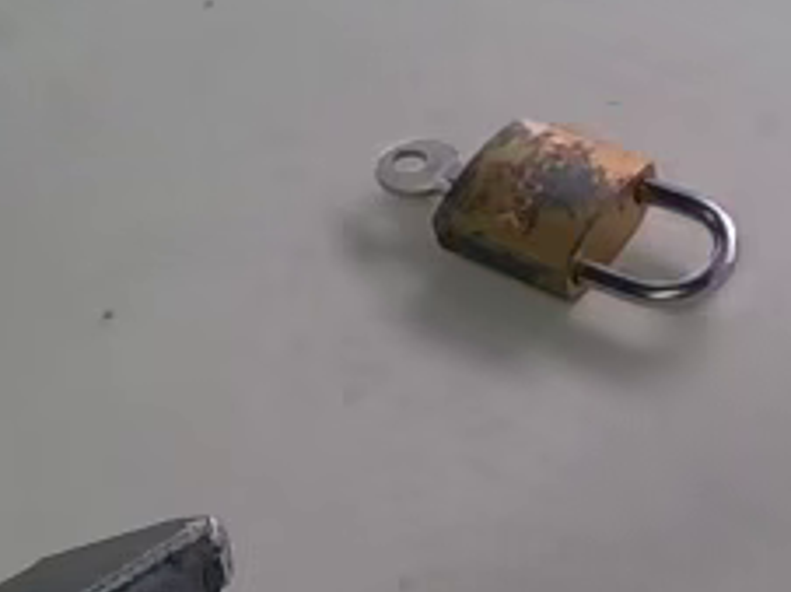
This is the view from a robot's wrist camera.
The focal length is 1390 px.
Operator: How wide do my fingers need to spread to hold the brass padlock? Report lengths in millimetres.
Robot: 25 millimeters
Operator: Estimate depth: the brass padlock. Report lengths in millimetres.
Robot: 203 millimeters
